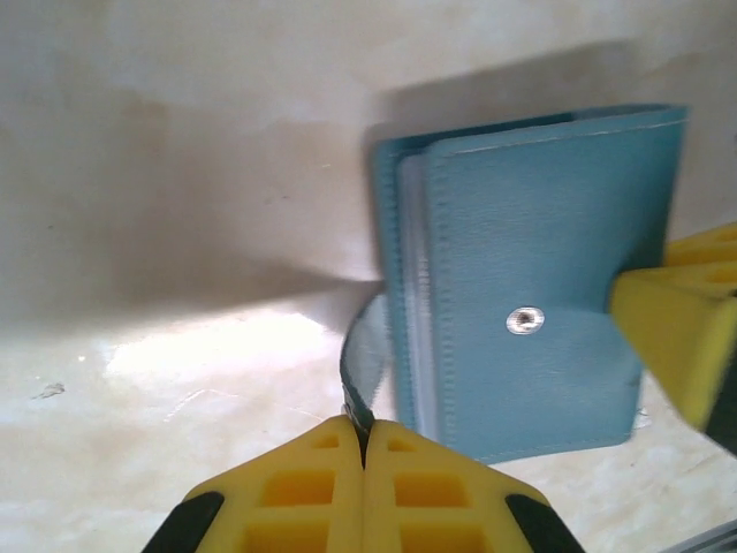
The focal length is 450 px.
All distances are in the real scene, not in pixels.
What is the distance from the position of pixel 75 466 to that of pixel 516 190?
5.44 inches

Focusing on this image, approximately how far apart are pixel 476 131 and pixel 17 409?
0.457 ft

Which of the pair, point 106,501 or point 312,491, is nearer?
point 312,491

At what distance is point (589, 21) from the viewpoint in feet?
0.401

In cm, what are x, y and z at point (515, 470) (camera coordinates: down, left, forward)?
(7.7, -6.2, 18.2)

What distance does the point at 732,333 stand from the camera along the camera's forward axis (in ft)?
0.310

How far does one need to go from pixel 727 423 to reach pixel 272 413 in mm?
115

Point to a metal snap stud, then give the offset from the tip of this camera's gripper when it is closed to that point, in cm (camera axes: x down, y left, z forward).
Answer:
[525, 320], offset (-2.3, -4.6, 3.4)

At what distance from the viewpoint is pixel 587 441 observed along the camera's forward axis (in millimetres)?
147

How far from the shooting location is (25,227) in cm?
9.9

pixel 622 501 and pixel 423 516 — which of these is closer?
pixel 423 516

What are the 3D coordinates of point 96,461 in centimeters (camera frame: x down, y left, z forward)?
(5.0, 7.3, 12.4)

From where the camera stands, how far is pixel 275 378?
13.2 centimetres

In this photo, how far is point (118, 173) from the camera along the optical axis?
10.1cm

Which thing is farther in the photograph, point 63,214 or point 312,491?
point 63,214

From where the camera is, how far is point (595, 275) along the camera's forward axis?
0.124 meters

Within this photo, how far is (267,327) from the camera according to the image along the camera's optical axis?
126 mm

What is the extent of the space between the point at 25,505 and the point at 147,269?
0.076 metres
